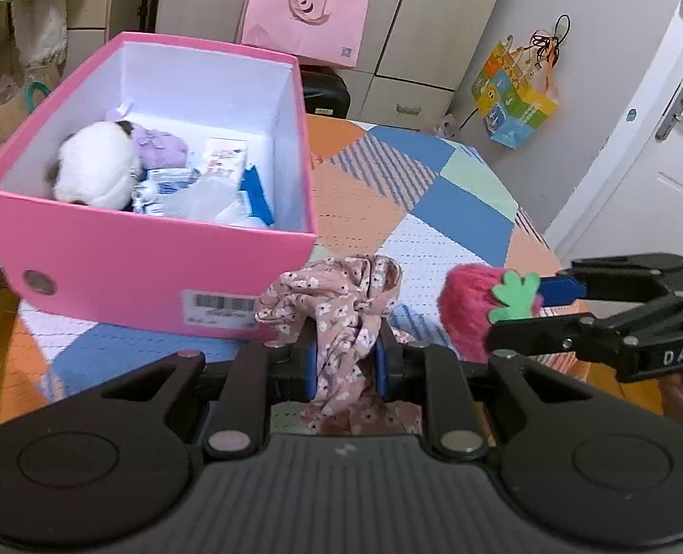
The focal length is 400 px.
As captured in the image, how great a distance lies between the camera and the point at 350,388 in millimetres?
125

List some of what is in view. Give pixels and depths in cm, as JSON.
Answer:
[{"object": "floral scrunchie", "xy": [346, 314], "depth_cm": 13.3}, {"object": "white plush toy", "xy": [97, 168], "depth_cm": 24.0}, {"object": "patchwork bedspread", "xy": [445, 204], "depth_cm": 46.6}, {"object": "pink tote bag", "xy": [303, 14], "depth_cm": 82.6}, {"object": "pink box", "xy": [142, 258], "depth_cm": 19.2}, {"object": "barcode sticker", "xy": [220, 306], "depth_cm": 23.4}]

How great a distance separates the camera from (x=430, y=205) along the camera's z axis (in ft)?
1.490

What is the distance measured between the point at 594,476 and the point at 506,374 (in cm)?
4.0

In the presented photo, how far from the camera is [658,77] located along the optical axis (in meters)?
0.601

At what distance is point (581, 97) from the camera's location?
2.589 ft

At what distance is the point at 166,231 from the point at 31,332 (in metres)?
0.151

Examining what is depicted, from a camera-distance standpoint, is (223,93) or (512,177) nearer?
(223,93)

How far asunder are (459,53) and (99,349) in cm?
135.4

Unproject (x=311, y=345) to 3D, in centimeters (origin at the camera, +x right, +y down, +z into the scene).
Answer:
(-0.9, 2.0, 11.7)

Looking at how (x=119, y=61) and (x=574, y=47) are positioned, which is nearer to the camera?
(x=119, y=61)

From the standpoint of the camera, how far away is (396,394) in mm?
104

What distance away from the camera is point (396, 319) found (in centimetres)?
32.5

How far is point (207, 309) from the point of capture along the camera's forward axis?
0.770ft

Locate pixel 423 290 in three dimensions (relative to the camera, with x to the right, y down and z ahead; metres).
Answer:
(0.075, 0.013, 0.358)

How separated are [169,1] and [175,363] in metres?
1.081

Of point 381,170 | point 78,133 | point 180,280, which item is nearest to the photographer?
point 180,280

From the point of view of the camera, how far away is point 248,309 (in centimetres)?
23.9
